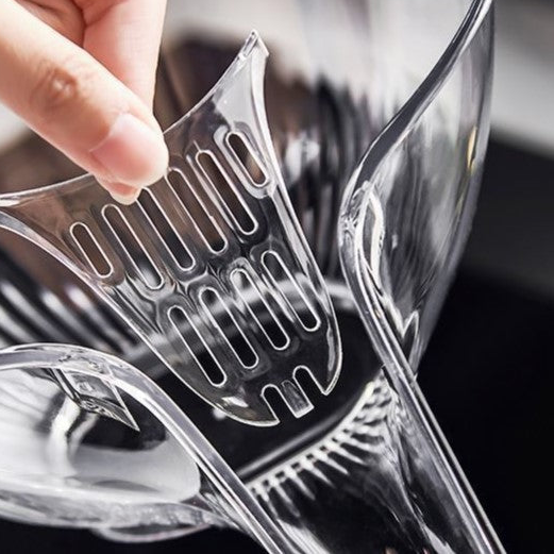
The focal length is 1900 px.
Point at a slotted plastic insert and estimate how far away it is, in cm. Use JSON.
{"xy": [202, 256], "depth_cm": 46.6}
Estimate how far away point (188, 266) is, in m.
0.465
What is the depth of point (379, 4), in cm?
47.2
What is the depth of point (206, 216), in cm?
46.6
